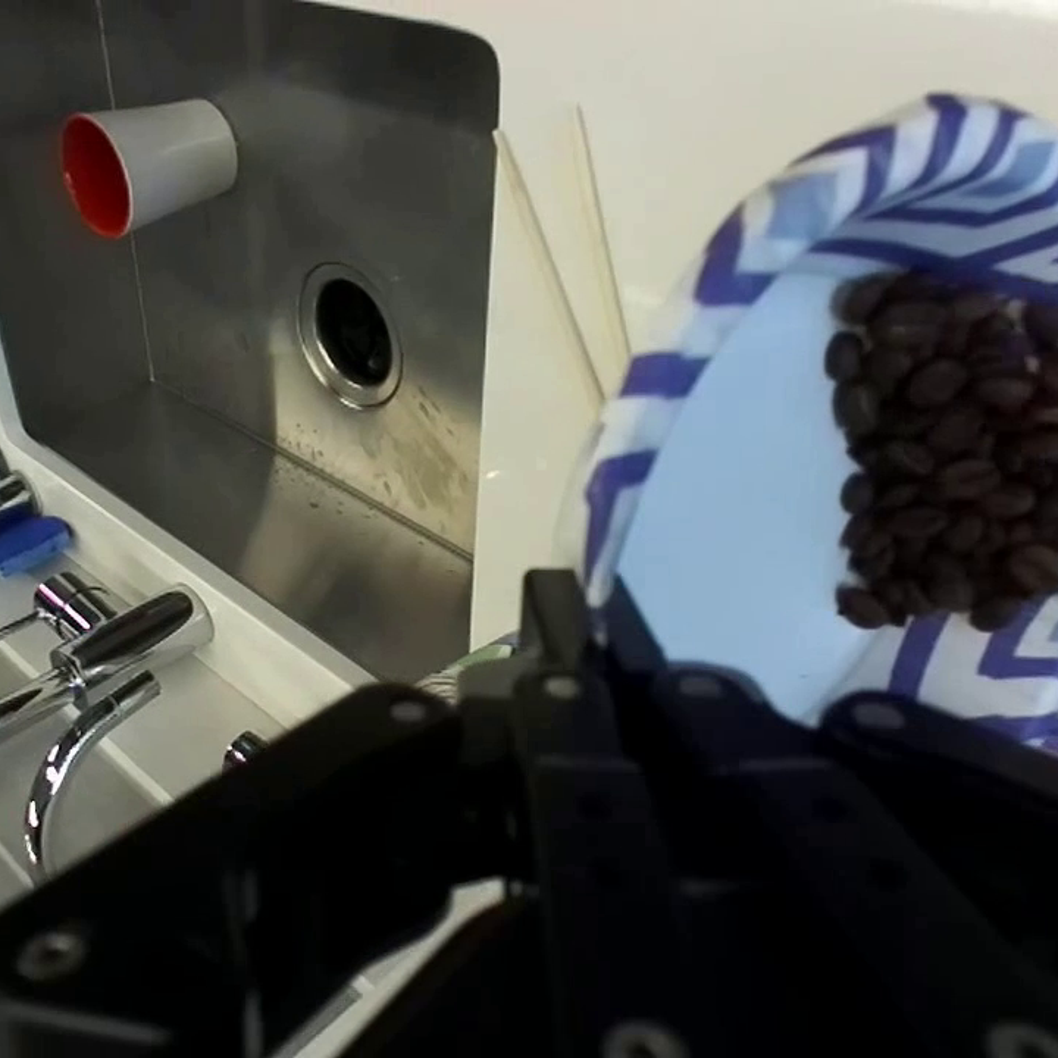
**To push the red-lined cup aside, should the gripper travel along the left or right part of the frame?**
left

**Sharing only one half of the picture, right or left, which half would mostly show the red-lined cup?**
left

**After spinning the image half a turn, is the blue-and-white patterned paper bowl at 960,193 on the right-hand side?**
no

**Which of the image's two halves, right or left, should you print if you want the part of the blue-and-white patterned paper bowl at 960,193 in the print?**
right

